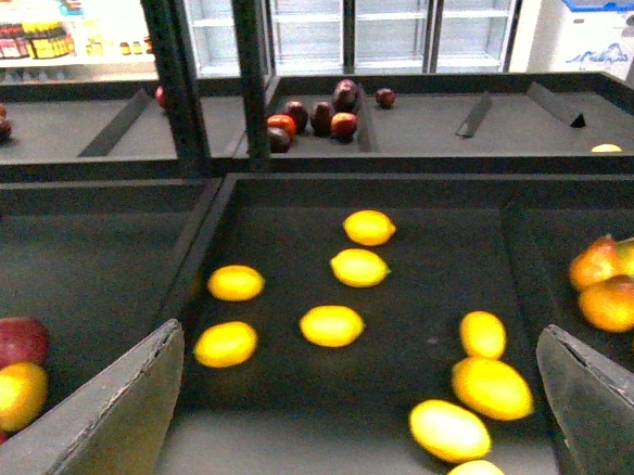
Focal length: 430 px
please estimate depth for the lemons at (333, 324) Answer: About 608 mm.
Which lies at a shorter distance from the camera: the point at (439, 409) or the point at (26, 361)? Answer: The point at (439, 409).
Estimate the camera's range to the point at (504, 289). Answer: About 719 mm.
